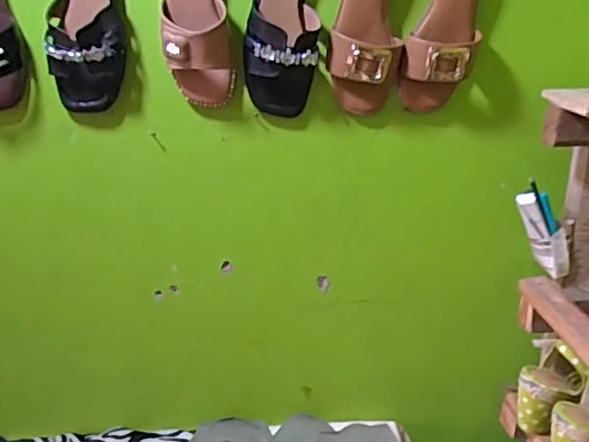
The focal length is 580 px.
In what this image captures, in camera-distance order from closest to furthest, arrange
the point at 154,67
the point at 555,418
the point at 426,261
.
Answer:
the point at 555,418, the point at 154,67, the point at 426,261

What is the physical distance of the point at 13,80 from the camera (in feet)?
2.792

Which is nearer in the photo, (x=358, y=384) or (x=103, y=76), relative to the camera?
(x=103, y=76)

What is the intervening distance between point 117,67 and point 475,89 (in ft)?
1.628

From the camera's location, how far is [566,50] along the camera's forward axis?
819 millimetres

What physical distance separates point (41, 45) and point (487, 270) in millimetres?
724

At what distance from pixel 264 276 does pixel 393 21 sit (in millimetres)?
417

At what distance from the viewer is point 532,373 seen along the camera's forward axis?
79.3 cm

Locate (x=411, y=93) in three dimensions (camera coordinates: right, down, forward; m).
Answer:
(0.162, -0.175, 0.806)

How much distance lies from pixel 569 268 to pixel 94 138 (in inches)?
28.34

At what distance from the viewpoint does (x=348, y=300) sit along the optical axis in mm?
946

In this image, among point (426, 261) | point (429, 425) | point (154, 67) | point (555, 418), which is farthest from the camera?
point (429, 425)

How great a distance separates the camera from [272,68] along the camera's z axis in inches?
30.10

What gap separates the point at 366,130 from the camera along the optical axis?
2.751ft

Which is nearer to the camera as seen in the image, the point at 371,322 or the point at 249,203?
the point at 249,203

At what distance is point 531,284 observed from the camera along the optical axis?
835 millimetres

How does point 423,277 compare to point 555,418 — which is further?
point 423,277

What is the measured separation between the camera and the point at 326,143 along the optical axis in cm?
84.4

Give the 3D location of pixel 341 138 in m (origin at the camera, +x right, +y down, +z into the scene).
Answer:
(0.068, -0.118, 0.840)

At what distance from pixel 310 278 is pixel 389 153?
0.756ft

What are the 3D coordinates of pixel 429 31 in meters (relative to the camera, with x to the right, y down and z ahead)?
(0.182, -0.254, 0.790)

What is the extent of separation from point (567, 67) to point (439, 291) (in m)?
0.382

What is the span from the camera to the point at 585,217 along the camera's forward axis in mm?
832
